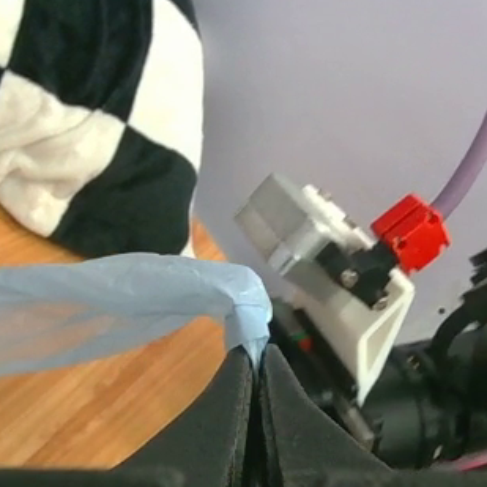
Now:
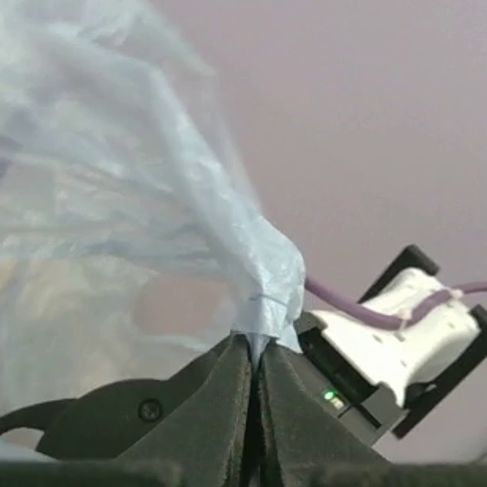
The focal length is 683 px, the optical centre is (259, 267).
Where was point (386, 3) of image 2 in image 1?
out of view
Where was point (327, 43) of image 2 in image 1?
out of view
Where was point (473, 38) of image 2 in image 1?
out of view
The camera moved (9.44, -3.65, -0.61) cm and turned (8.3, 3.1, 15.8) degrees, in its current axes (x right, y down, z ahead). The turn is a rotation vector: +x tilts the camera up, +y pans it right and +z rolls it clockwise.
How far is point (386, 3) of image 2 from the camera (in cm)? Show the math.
In image 1: out of view, so can't triangulate
Depth ≈ 70.4 cm
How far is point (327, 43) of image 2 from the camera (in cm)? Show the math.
In image 1: out of view, so can't triangulate
Depth ≈ 73.3 cm
